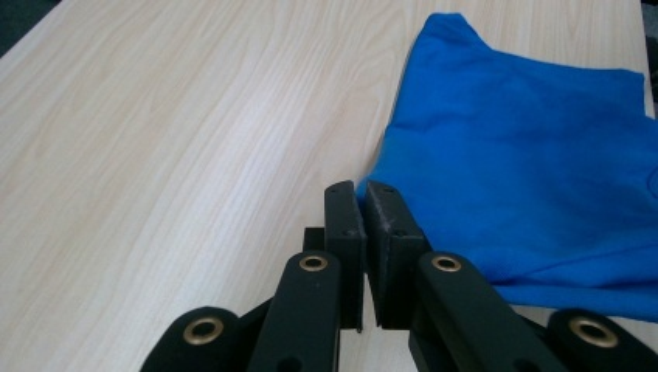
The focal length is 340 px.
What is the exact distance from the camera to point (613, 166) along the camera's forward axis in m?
0.25

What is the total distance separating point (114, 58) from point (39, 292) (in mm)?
225

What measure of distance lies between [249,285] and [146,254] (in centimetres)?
8.0

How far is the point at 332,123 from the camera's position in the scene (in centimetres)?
28.6

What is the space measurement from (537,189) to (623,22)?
0.745ft

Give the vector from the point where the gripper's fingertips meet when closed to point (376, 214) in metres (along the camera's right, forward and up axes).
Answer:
(0.003, -0.023, 0.000)

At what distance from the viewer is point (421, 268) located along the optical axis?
70 millimetres

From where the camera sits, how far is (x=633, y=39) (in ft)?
1.06

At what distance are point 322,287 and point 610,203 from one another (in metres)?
0.27

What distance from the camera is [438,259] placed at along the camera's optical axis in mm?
73

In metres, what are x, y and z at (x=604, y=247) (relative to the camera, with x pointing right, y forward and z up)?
(0.182, 0.220, -0.040)

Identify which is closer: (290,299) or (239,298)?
(290,299)

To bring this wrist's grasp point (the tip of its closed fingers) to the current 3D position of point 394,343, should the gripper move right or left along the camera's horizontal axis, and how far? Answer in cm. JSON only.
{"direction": "right", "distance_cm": 3.2}

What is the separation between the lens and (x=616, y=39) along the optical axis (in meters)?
0.32

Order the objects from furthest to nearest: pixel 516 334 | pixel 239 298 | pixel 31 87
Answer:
pixel 31 87 → pixel 239 298 → pixel 516 334

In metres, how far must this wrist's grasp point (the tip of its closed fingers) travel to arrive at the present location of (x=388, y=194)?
0.01

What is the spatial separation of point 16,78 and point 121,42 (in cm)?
10.2

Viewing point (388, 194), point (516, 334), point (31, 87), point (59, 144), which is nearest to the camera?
point (516, 334)

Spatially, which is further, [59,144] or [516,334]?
[59,144]

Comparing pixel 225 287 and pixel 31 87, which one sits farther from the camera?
pixel 31 87

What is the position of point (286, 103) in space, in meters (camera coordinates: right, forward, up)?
(-0.038, 0.298, 0.074)

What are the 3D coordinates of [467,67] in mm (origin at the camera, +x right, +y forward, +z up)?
(126, 304, 108)

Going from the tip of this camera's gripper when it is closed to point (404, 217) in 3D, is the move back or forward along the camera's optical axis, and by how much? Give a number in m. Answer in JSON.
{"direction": "back", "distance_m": 0.028}

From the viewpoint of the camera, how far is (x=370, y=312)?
222 mm

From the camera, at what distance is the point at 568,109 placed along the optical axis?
27.8 centimetres

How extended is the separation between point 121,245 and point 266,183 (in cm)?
11.4

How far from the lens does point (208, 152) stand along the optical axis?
27.9cm
